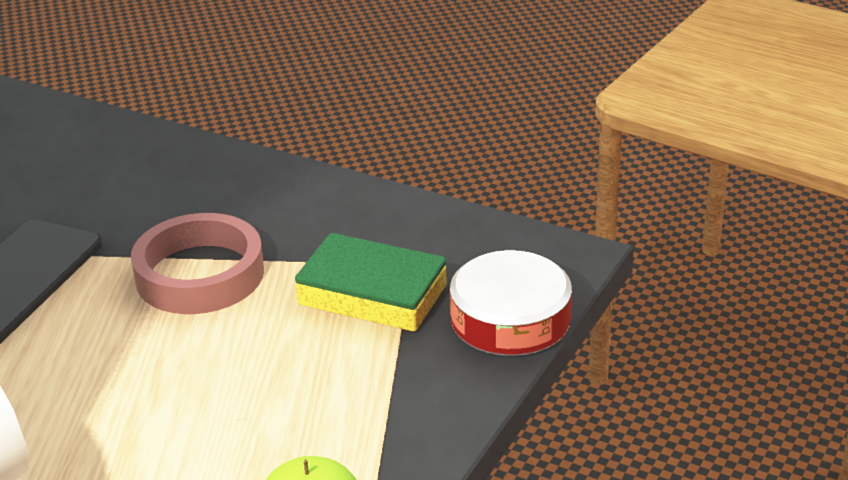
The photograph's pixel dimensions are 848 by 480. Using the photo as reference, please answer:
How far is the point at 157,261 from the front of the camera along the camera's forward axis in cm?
108.2

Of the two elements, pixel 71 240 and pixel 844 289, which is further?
pixel 844 289

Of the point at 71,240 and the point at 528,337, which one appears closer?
the point at 528,337

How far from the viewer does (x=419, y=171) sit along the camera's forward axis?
8.373ft

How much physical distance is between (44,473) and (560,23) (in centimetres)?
226.5

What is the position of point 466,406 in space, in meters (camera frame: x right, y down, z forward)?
(0.028, 0.110, 0.942)

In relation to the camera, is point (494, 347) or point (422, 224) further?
point (422, 224)

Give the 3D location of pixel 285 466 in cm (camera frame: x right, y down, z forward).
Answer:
(-8.0, 13.0, 81.9)

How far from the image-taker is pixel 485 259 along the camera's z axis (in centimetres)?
101.8

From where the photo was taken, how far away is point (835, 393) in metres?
2.031

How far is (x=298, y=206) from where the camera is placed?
1.145m

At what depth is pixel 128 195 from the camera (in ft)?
3.827

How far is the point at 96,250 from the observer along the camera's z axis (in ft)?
3.596

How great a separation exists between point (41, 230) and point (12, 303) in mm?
93

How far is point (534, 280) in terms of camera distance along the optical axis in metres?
0.995

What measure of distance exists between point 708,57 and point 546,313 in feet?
3.355

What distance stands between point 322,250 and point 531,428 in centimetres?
100.4
